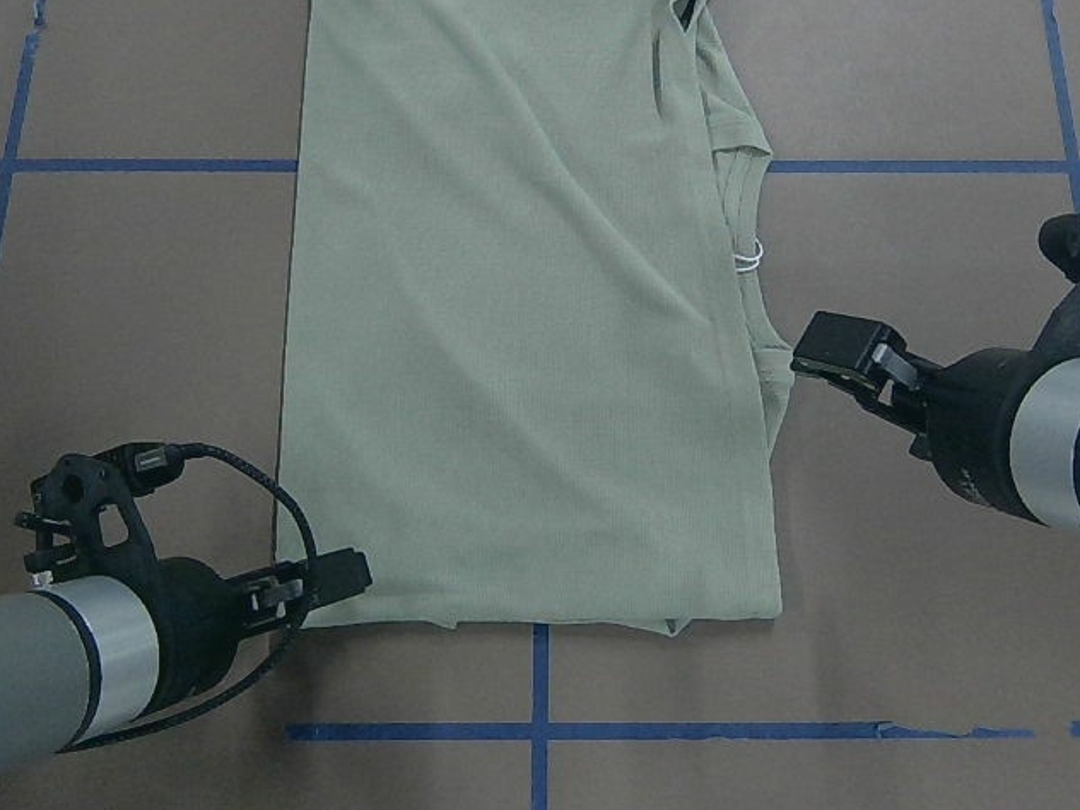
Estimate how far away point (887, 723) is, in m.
0.762
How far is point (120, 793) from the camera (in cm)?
73.8
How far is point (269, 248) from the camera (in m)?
0.874
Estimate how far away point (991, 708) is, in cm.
76.5
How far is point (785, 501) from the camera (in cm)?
80.9
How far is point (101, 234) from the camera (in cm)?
87.4
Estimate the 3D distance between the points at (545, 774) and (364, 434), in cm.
24.8
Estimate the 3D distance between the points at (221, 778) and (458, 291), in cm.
35.1
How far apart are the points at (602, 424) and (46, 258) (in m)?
0.421
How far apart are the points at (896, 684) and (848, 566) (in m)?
0.079
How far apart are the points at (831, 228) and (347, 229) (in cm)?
35.5
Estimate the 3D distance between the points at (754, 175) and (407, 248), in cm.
26.2
